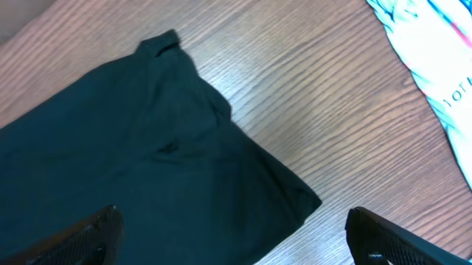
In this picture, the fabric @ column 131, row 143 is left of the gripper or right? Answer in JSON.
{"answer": "left"}
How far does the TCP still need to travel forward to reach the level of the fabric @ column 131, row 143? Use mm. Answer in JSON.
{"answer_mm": 228}
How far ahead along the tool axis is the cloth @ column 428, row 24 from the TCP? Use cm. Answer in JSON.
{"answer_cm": 25.6}
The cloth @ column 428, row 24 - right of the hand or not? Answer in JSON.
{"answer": true}
